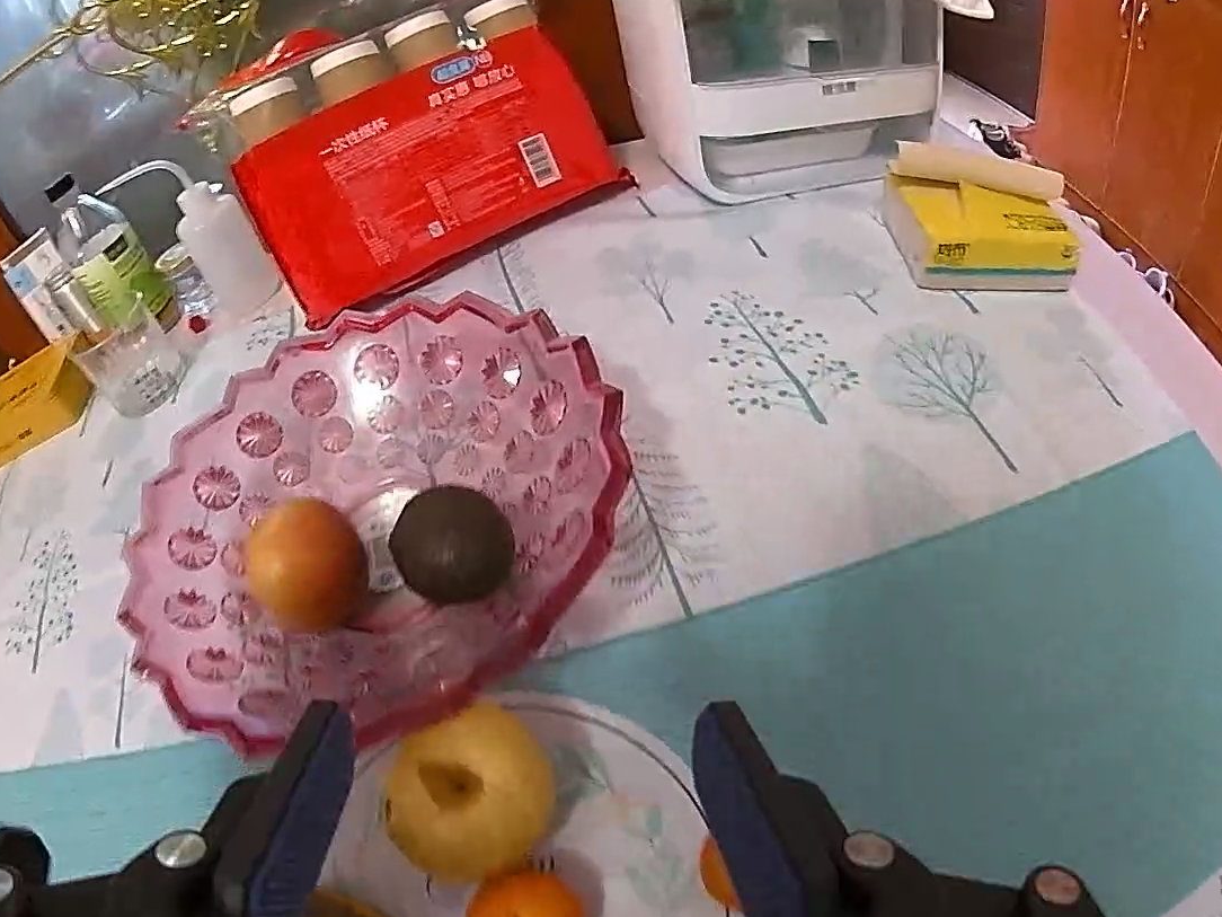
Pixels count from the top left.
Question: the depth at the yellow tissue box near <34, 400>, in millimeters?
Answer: 534

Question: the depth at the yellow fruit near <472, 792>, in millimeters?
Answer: 243

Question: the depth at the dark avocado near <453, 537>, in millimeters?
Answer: 303

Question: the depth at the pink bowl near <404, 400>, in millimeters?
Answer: 411

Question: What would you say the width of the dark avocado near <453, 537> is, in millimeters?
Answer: 55

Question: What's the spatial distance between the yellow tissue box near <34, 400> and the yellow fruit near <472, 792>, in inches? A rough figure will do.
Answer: 23

